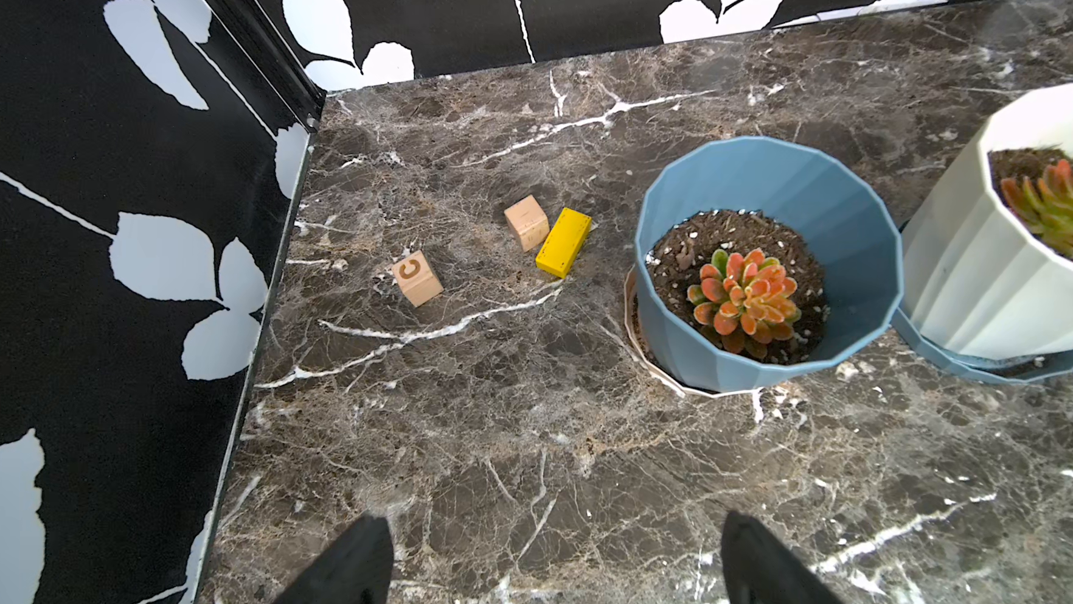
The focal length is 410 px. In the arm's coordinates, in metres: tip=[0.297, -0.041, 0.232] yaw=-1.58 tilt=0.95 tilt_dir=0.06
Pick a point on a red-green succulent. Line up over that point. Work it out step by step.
Red-green succulent: pixel (745, 310)
Where the gripper would land: (585, 528)
Offset right in the picture ≈ 0.101 m
Offset up in the picture ≈ 0.108 m
Picture right, in the arm's axes = (cos(yaw), sin(yaw)) = (cos(-1.58), sin(-1.58)) = (-0.009, -1.000)
Picture up, in the arm's axes = (-sin(yaw), cos(yaw)) = (1.000, -0.009)
Move = offset right × picture right + offset up × picture up = 0.101 × (-0.009, -1.000) + 0.108 × (1.000, -0.009) = (0.107, -0.102) m
Target = tip + move = (0.297, -0.041) + (0.107, -0.102) = (0.404, -0.143) m
Length of the move = √(0.107² + (-0.102)²) = 0.148 m
Already lined up (within 0.02 m)? 0.148 ≥ 0.02, so no
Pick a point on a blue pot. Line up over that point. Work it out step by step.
Blue pot: pixel (745, 173)
Where the gripper would land: (585, 528)
Offset right in the picture ≈ 0.115 m
Offset up in the picture ≈ 0.195 m
Picture right, in the arm's axes = (cos(yaw), sin(yaw)) = (cos(-1.58), sin(-1.58)) = (-0.009, -1.000)
Picture up, in the arm's axes = (-sin(yaw), cos(yaw)) = (1.000, -0.009)
Move = offset right × picture right + offset up × picture up = 0.115 × (-0.009, -1.000) + 0.195 × (1.000, -0.009) = (0.194, -0.117) m
Target = tip + move = (0.297, -0.041) + (0.194, -0.117) = (0.491, -0.158) m
Length of the move = √(0.194² + (-0.117)²) = 0.227 m
Already lined up (within 0.02 m)? 0.227 ≥ 0.02, so no
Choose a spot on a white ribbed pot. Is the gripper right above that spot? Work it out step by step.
White ribbed pot: pixel (997, 300)
Where the gripper would land: (585, 528)
Offset right in the picture ≈ 0.246 m
Offset up in the picture ≈ 0.111 m
Picture right, in the arm's axes = (cos(yaw), sin(yaw)) = (cos(-1.58), sin(-1.58)) = (-0.009, -1.000)
Picture up, in the arm's axes = (-sin(yaw), cos(yaw)) = (1.000, -0.009)
Move = offset right × picture right + offset up × picture up = 0.246 × (-0.009, -1.000) + 0.111 × (1.000, -0.009) = (0.109, -0.247) m
Target = tip + move = (0.297, -0.041) + (0.109, -0.247) = (0.406, -0.288) m
Length of the move = √(0.109² + (-0.247)²) = 0.270 m
Lined up (within 0.02 m)? 0.270 ≥ 0.02, so no
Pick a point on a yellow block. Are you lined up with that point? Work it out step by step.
Yellow block: pixel (571, 229)
Where the gripper would land: (585, 528)
Offset right in the picture ≈ -0.005 m
Offset up in the picture ≈ 0.225 m
Picture right, in the arm's axes = (cos(yaw), sin(yaw)) = (cos(-1.58), sin(-1.58)) = (-0.009, -1.000)
Picture up, in the arm's axes = (-sin(yaw), cos(yaw)) = (1.000, -0.009)
Move = offset right × picture right + offset up × picture up = -0.005 × (-0.009, -1.000) + 0.225 × (1.000, -0.009) = (0.225, 0.003) m
Target = tip + move = (0.297, -0.041) + (0.225, 0.003) = (0.522, -0.038) m
Length of the move = √(0.225² + 0.003²) = 0.225 m
Lined up (within 0.02 m)? 0.225 ≥ 0.02, so no
